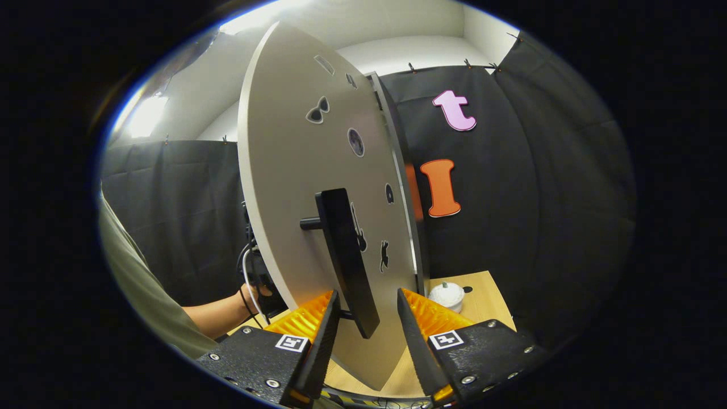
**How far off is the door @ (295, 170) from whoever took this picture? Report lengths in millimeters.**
Roughly 63 millimeters.

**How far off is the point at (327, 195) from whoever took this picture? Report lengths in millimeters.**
Roughly 54 millimeters.

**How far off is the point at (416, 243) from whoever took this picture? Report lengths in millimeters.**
Roughly 169 millimeters.

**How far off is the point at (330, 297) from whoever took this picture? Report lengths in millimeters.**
Roughly 61 millimeters.

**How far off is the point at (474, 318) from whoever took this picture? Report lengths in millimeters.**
Roughly 178 millimeters.

